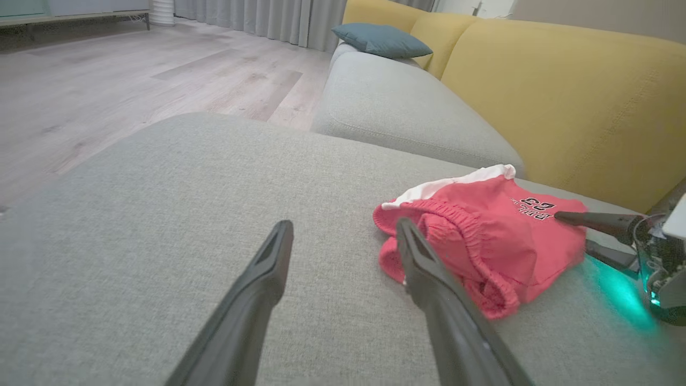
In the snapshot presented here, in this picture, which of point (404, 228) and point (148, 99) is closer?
point (404, 228)

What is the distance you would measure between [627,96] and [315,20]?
356.2 centimetres

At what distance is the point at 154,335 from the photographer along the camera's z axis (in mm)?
155

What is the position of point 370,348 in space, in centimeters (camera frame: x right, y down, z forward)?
(1.8, 9.7, 17.5)

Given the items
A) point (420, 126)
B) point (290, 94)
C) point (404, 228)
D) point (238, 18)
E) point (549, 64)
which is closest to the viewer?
point (404, 228)

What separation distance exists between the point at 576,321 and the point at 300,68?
2586 mm

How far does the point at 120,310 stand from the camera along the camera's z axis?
0.16m

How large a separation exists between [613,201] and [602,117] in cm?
22.7

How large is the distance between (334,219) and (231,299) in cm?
19.1

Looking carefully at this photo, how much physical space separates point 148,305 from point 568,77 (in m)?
0.94

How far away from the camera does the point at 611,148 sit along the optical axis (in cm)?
55.2

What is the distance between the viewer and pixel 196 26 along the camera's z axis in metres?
2.94

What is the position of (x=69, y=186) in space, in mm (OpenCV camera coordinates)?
(-263, -17, 240)

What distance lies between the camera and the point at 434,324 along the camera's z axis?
73mm

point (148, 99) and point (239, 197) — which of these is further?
point (148, 99)

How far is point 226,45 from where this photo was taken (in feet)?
8.03

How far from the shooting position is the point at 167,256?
0.638 feet

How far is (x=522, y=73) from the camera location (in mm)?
822

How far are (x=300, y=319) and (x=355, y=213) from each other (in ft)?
0.41

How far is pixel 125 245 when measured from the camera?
19.6cm

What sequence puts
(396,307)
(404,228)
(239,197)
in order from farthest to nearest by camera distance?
(239,197) → (396,307) → (404,228)

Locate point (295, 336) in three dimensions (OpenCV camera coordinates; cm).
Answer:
(-3.1, 8.6, 17.1)

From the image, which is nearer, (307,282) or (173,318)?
(173,318)
